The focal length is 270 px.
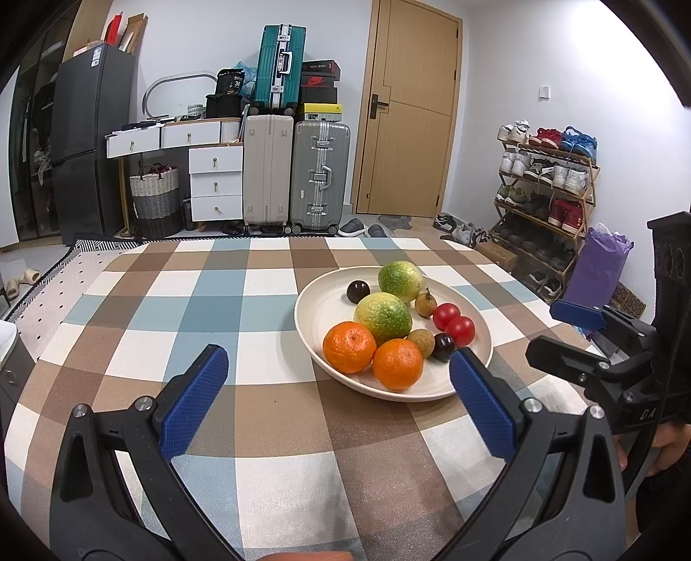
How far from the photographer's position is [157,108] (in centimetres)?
138.0

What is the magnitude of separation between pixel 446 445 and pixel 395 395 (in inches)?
2.36

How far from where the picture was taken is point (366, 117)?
74.83 inches

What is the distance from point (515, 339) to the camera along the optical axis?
0.263m

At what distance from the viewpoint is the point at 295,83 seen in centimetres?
132.4

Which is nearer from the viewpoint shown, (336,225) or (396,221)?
(336,225)

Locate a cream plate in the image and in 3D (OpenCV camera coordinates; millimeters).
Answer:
(320, 302), at (-18, 34, 284)

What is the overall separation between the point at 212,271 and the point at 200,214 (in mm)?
1421

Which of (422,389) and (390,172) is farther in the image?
(390,172)

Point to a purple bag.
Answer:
[599, 268]

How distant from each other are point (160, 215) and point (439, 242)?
64.35 inches

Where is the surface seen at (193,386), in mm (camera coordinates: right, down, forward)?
(-45, 36, 68)

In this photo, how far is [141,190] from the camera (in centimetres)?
125.9

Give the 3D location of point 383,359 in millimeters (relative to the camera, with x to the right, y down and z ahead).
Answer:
(34, 67, 189)

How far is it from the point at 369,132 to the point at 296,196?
3.030 feet

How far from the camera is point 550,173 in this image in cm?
104.7

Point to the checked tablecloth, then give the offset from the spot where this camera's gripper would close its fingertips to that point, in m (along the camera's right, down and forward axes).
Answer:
(277,423), offset (-0.043, 0.074, 0.033)

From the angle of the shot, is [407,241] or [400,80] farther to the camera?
[400,80]

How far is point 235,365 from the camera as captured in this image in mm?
205

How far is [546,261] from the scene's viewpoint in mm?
1172
